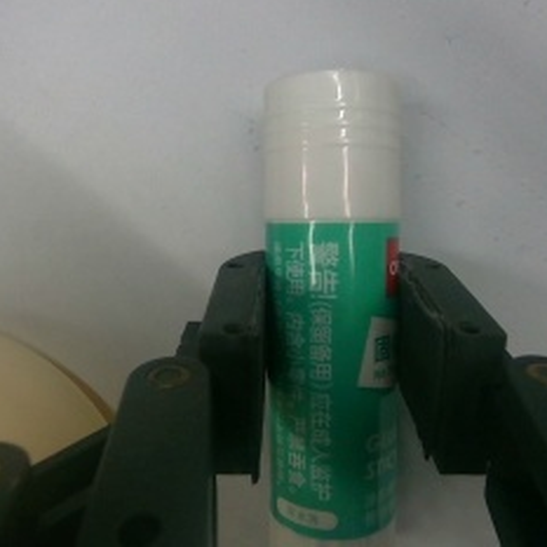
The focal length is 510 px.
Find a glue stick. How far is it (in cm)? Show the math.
Location: (332, 132)
Opposite edges: (271, 308), (395, 308)
Size in the image = 395 − 271 = 124 px
True size ≈ 1.8 cm
Depth = focal length × true size ÷ size in the image = 510 × 1.8 ÷ 124 = 7.4 cm
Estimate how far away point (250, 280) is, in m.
0.08
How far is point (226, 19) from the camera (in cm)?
10.8
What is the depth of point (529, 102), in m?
0.10
